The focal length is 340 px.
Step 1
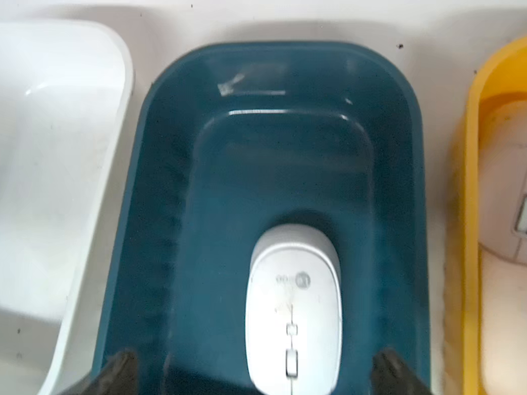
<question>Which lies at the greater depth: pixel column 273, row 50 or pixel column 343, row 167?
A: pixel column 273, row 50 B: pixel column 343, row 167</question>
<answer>B</answer>
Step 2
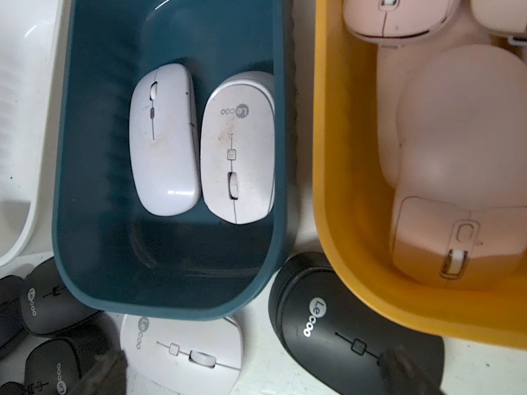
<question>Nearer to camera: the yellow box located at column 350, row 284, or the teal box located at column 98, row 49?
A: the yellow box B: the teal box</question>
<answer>A</answer>
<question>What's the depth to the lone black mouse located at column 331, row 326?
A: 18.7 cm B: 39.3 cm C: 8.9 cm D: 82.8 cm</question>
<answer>A</answer>
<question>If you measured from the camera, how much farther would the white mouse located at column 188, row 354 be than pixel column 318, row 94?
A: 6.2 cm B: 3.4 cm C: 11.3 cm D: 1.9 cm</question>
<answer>A</answer>
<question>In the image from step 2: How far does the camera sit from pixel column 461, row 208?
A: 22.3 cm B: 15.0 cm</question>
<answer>B</answer>
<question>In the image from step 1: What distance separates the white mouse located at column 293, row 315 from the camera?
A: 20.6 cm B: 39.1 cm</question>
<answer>A</answer>
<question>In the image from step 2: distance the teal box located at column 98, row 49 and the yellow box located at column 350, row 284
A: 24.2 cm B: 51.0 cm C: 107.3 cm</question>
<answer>A</answer>
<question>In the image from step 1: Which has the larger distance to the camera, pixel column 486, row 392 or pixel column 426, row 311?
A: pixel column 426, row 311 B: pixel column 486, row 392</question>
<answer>B</answer>
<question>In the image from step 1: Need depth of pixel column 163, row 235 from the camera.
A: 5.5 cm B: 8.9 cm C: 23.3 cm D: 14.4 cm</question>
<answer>C</answer>
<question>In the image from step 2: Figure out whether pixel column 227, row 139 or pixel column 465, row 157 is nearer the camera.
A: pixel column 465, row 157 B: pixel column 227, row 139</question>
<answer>A</answer>
